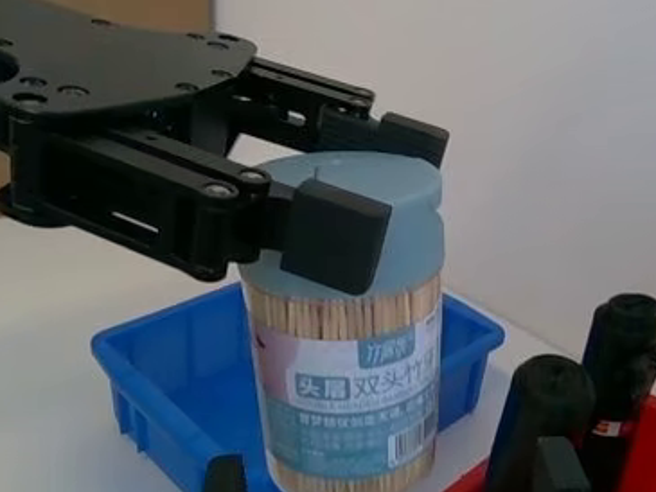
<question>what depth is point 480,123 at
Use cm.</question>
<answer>around 61.4 centimeters</answer>
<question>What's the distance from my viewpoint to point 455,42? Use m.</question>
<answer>around 0.611 meters</answer>
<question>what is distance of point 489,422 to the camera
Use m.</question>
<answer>around 0.527 meters</answer>
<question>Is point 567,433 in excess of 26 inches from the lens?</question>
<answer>no</answer>
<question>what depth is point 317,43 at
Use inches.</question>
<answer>around 29.3 inches</answer>
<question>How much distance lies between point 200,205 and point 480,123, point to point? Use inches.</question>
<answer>around 20.5 inches</answer>
